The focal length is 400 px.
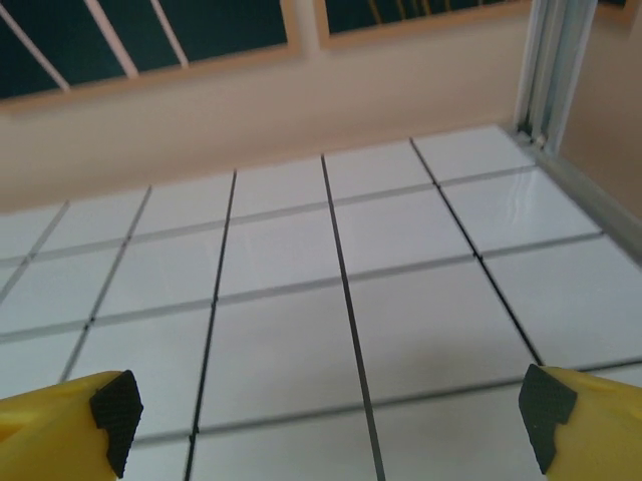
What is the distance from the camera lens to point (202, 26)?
0.385m

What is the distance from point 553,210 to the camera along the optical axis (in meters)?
0.317

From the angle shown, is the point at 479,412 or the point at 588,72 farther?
the point at 588,72

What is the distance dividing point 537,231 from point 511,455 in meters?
0.175

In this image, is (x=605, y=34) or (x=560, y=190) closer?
(x=560, y=190)

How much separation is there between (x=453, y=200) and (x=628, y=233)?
12.9 cm

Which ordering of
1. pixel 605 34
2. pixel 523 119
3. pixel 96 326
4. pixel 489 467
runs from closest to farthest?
1. pixel 489 467
2. pixel 96 326
3. pixel 605 34
4. pixel 523 119

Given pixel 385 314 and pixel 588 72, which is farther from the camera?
pixel 588 72

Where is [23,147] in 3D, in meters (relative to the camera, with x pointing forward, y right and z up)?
(0.438, -0.332, 0.108)

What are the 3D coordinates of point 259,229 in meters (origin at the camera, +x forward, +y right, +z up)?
(0.359, -0.056, 0.013)

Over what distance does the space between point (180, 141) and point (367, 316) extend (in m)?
0.314

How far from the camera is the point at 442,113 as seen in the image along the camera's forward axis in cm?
46.1

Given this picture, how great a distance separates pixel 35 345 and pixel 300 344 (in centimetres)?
20.5

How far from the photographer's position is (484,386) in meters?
0.218

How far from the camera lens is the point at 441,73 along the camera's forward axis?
0.436 m

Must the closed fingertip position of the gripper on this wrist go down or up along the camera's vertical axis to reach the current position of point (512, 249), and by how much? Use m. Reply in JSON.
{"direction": "up", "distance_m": 0.031}

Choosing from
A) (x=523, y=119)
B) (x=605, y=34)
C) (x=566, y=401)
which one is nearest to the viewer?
(x=566, y=401)

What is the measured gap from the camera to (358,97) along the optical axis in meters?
0.442

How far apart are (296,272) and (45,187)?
357mm

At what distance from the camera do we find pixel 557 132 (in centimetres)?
44.3

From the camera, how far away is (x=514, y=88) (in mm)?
454

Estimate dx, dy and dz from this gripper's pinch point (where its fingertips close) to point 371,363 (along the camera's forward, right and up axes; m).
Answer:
(0.147, 0.029, -0.037)

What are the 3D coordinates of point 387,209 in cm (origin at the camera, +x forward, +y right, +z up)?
(35.2, 5.9, 3.1)

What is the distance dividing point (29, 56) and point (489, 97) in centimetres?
48.8

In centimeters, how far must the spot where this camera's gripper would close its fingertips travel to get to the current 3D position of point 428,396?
14.7

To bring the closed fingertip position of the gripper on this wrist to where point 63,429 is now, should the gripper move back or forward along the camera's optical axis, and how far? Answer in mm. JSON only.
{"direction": "back", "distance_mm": 24}

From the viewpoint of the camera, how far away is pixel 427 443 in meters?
0.200
